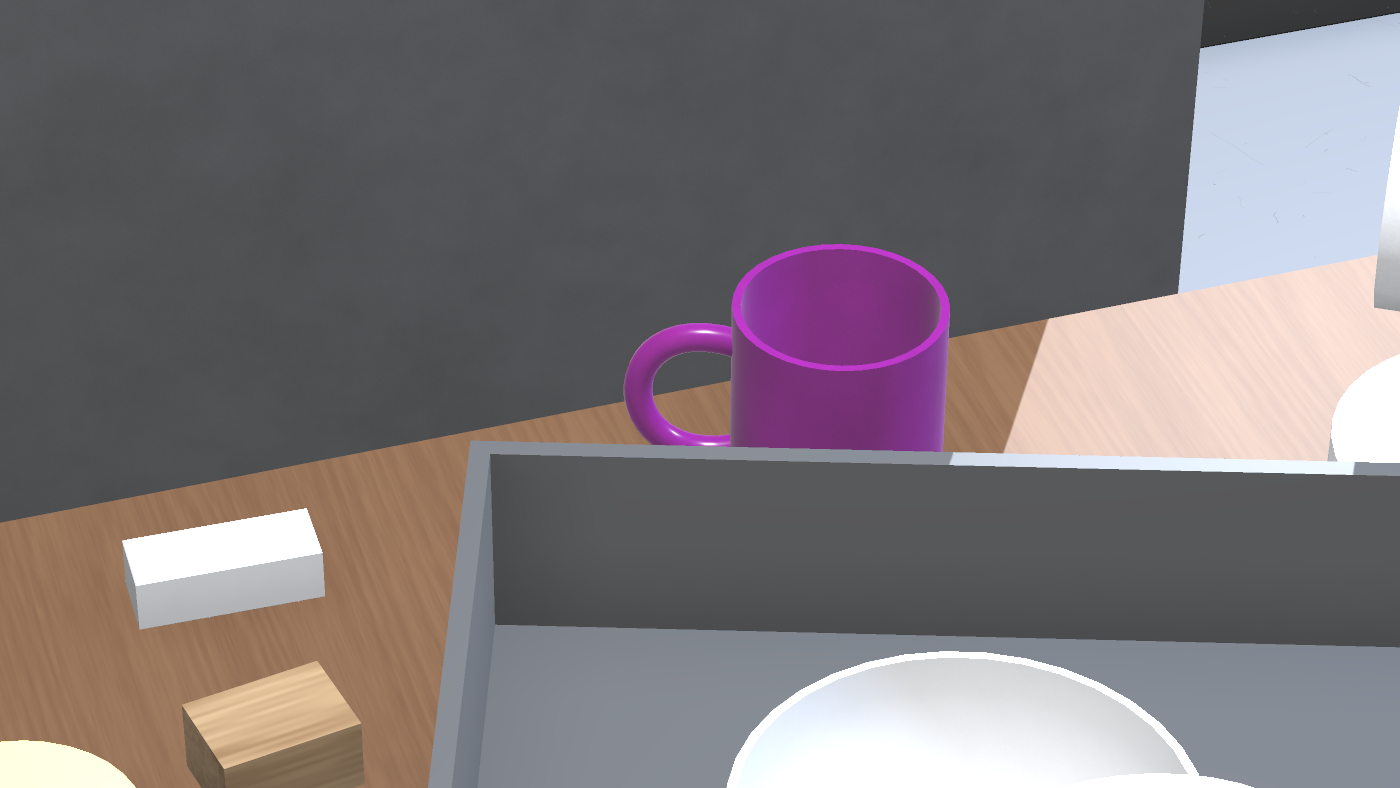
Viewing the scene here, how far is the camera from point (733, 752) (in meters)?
1.378

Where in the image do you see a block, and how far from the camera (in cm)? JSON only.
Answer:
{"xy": [275, 734], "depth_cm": 134.9}

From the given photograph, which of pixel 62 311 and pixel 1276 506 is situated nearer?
pixel 1276 506

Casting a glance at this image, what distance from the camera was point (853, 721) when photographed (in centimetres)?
133.5

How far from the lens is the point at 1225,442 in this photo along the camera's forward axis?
59.73 inches

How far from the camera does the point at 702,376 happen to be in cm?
198.6

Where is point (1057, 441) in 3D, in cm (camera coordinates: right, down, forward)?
(12.7, 1.7, 151.7)

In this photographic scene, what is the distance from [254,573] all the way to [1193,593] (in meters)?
0.313

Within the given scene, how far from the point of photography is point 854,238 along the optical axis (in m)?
1.968

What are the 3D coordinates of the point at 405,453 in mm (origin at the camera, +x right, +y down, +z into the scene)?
(-104, 21, 1509)

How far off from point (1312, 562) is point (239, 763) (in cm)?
35.6

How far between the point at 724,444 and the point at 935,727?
0.171m

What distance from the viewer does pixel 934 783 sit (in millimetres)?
1343

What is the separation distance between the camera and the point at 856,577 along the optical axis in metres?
1.412

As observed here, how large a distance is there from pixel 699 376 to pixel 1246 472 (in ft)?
2.069

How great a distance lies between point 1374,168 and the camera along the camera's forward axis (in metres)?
3.073

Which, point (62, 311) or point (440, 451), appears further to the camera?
point (62, 311)

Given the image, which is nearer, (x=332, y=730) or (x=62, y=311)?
(x=332, y=730)
